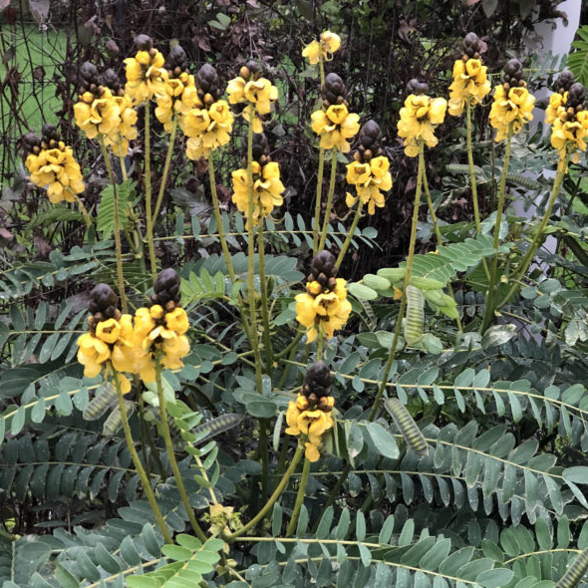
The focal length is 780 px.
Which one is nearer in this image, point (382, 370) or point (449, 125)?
point (382, 370)

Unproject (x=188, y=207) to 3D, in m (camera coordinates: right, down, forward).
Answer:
(-0.37, -0.31, 2.77)

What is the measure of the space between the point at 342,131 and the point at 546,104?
61.1 inches

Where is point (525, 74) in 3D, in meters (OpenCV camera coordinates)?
(0.89, -0.85, 3.01)

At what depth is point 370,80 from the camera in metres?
3.38

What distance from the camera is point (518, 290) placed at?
2161mm

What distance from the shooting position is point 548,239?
3.31m

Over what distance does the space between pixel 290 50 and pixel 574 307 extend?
71.9 inches

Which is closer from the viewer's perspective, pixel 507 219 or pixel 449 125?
pixel 507 219

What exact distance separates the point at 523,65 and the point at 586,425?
199 cm

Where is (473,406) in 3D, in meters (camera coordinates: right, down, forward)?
(0.46, 0.29, 1.99)

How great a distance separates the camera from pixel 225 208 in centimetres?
259

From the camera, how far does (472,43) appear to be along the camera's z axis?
1.91m

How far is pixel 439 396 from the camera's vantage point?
1.58 meters

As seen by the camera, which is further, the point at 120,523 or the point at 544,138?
the point at 544,138

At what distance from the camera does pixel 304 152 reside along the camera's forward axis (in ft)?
10.6

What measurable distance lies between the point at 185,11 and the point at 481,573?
222 cm

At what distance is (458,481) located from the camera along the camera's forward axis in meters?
1.65

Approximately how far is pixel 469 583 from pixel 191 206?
67.2 inches

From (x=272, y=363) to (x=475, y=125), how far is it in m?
2.03

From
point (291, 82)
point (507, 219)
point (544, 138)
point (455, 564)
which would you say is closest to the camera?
point (455, 564)

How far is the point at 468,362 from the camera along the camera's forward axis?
6.47ft

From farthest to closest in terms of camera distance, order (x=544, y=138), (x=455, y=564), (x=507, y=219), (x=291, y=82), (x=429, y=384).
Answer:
(x=291, y=82) → (x=544, y=138) → (x=507, y=219) → (x=429, y=384) → (x=455, y=564)
